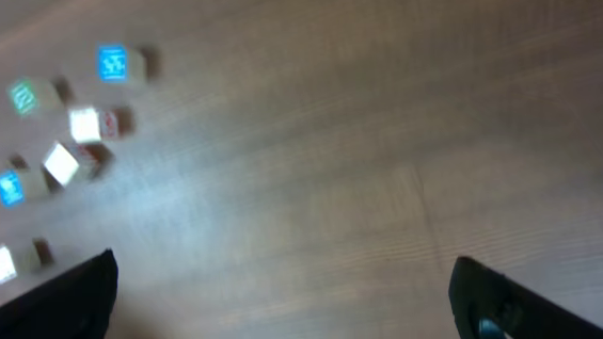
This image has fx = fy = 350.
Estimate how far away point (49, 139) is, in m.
0.385
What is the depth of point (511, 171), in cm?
27.2
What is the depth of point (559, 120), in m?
0.264
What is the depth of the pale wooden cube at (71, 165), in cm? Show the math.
Real size ~ 4.5 cm
Opposite edges: (53, 145), (84, 179)
Apparent size = sqrt((84 - 53)**2 + (179 - 145)**2) = 46 px
Depth = focal length * real size / apparent size = 350 * 4.5 / 46 = 34.2 cm
